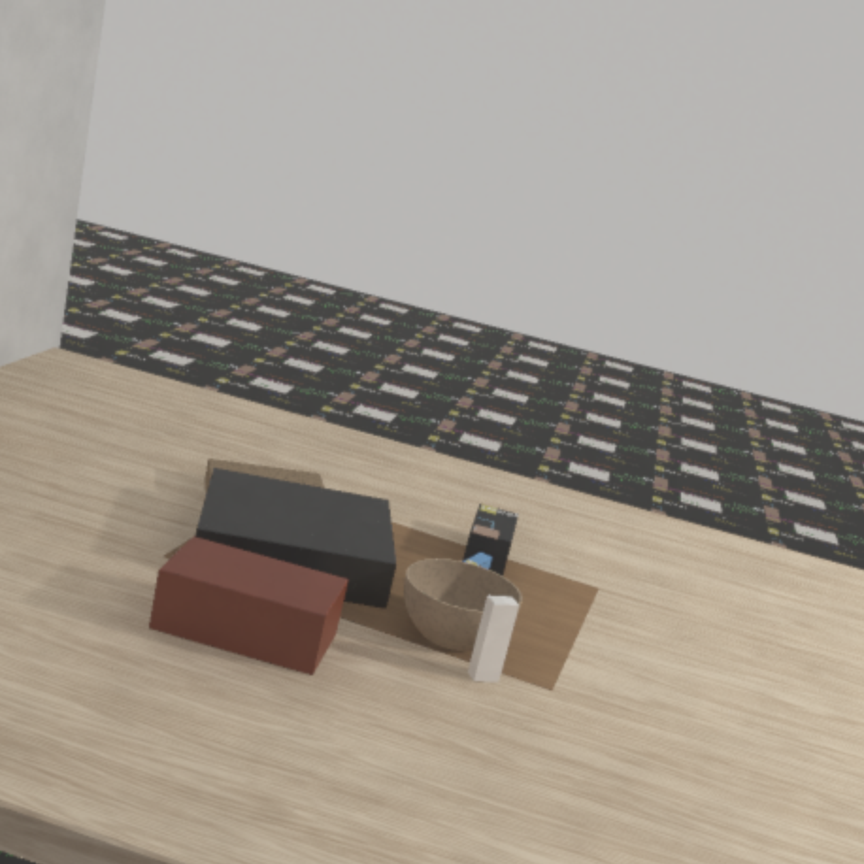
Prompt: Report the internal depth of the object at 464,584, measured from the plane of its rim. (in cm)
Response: 3.6

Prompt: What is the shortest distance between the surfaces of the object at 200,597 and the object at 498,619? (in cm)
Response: 9.6

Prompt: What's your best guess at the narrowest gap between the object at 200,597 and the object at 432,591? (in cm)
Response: 4.9

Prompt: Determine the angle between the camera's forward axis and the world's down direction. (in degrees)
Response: 74

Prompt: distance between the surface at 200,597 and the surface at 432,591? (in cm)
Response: 20.0

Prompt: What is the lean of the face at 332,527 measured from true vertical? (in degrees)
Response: 90

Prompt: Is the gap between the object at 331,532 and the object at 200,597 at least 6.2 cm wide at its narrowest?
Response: no

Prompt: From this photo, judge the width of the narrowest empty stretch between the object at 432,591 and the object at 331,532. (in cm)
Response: 1.1

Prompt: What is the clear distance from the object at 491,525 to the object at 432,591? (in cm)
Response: 8.9

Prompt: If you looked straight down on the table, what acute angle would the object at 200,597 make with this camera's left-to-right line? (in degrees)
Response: 9

